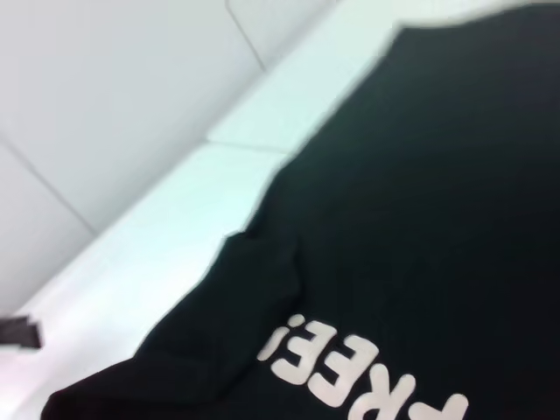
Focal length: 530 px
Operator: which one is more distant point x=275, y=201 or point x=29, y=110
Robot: Point x=29, y=110, it's more distant.
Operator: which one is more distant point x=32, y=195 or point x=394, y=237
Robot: Point x=32, y=195, it's more distant.
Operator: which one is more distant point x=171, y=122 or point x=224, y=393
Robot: Point x=171, y=122, it's more distant.
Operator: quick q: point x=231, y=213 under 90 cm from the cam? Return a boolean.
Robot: True
